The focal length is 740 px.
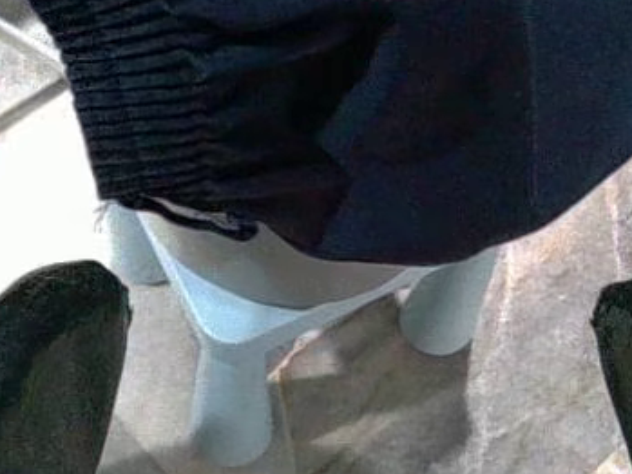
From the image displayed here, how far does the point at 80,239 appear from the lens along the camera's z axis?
0.82 meters

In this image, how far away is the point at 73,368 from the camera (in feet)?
0.27

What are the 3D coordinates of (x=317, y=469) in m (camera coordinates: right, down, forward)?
(0.002, 0.234, 0.727)

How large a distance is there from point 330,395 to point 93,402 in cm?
69.1

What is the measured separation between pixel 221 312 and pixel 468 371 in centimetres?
37.1

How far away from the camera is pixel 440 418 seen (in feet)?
2.50

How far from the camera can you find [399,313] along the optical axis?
0.81 metres

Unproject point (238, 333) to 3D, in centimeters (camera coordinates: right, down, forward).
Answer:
(-5.4, 6.8, 51.3)

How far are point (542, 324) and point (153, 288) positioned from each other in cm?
43.5

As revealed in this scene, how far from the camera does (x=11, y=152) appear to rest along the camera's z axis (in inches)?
34.12

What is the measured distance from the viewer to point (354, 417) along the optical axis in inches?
29.70

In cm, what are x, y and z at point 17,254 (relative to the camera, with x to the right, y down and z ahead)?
(-31.9, 2.0, 80.5)

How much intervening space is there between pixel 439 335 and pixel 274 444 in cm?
20.2

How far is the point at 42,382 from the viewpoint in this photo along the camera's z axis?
7.4 cm

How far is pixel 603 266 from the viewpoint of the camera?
2.862 ft

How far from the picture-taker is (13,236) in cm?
81.5
